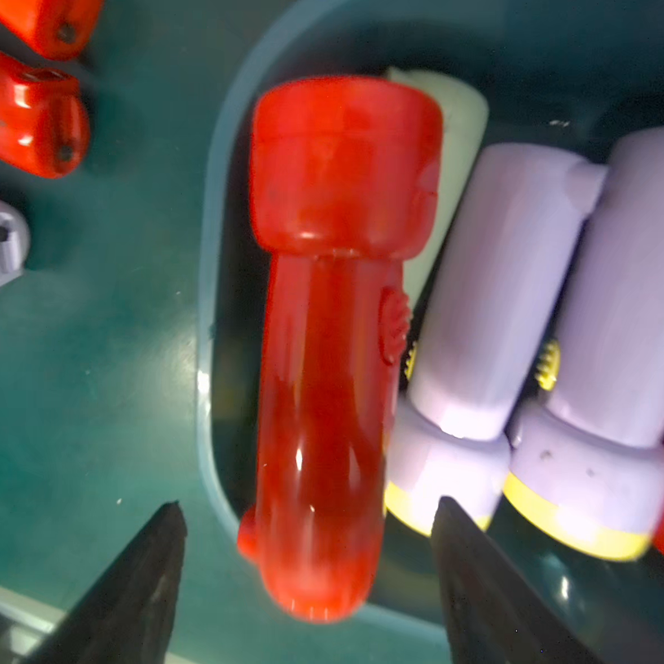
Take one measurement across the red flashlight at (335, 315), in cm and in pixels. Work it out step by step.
True size: about 11.7 cm
Edges: (317, 622), (350, 77)
Apparent size = sqrt((350 - 317)^2 + (622 - 77)^2) = 546 px
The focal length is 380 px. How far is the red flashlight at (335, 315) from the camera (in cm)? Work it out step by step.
Distance from the camera = focal length * true size / apparent size = 380 * 11.7 / 546 = 8.1 cm
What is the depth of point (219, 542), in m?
0.208
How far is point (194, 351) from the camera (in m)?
0.182
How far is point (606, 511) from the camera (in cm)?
11.6
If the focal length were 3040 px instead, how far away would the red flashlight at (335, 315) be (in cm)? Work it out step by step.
Distance from the camera = focal length * true size / apparent size = 3040 * 11.7 / 546 = 65.1 cm
